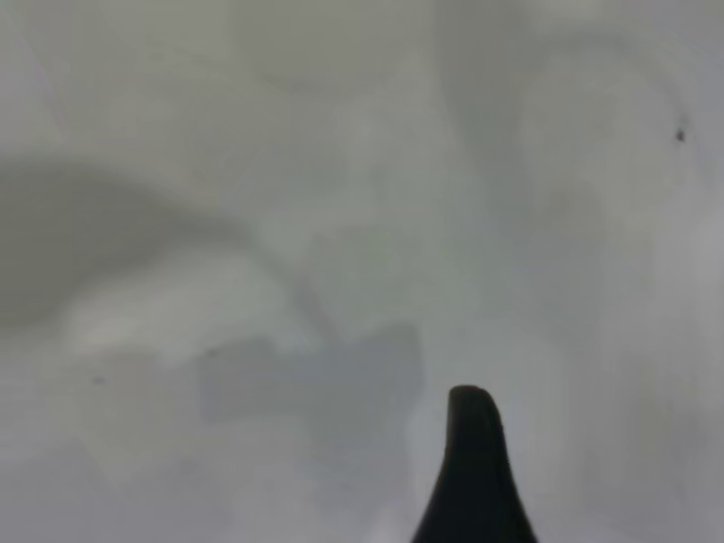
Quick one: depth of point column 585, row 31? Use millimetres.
235 mm
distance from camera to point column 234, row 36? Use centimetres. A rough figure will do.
17 cm
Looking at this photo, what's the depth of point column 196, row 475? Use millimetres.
165 mm
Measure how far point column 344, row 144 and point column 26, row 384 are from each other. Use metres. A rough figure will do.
0.09 m
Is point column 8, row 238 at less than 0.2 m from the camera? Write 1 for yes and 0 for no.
1
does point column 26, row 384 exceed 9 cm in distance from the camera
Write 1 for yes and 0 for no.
1
